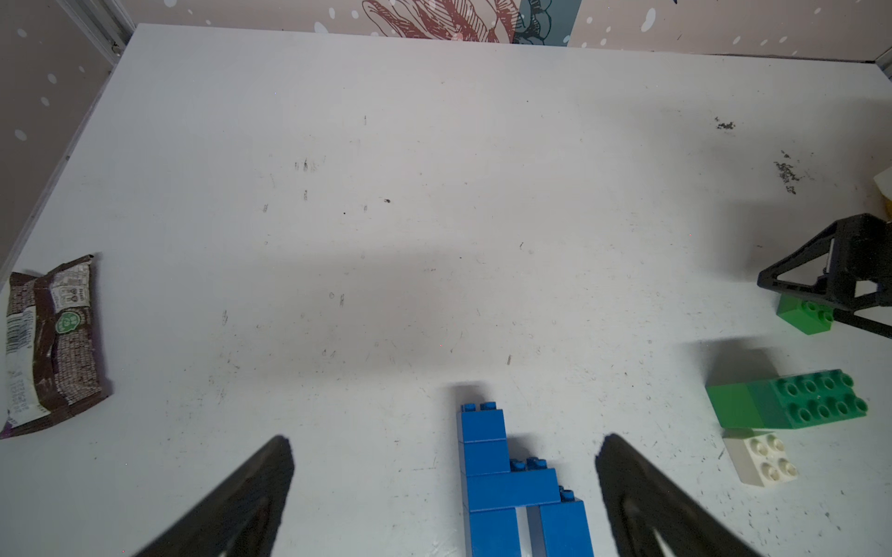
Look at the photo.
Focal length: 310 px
- State the gripper-frame displacement from the fingertips to the white brick seen at (760, 455). In millimetres, please.
- Right by 247 mm, down by 143 mm, forward by 95 mm.
- Does reaching the long green lego brick seen at (791, 400) mean moving the hand left or right?
- Right.
- What is the projected distance from the fingertips to the small green brick seen at (805, 316) along the approach direction in millimetres?
- Around 187 mm.
